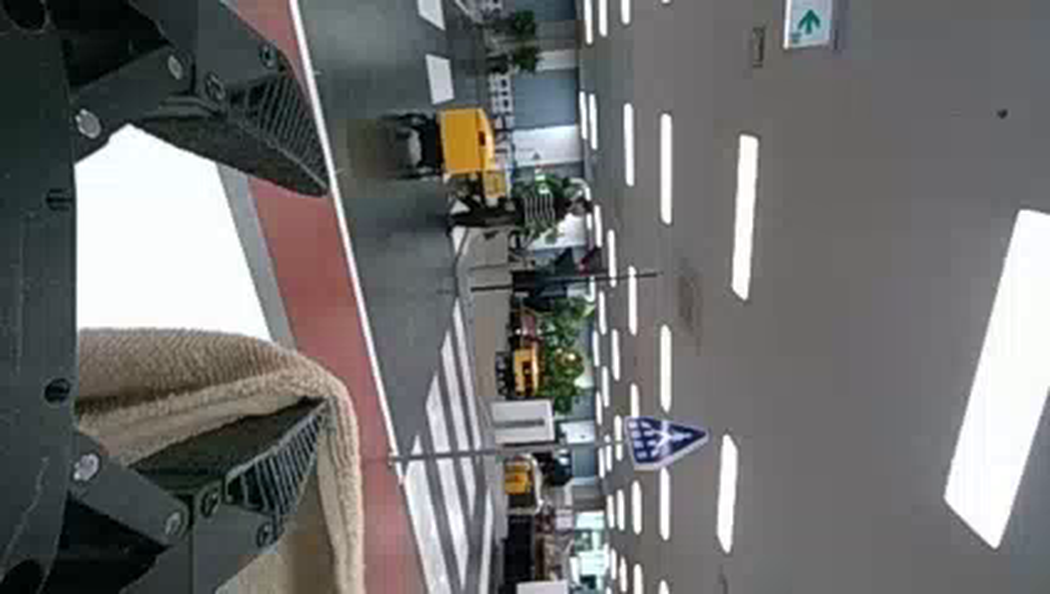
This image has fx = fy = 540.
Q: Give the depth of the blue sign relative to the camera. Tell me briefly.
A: Depth: 333cm.
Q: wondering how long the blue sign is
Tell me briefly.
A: Around 48cm, longest side.
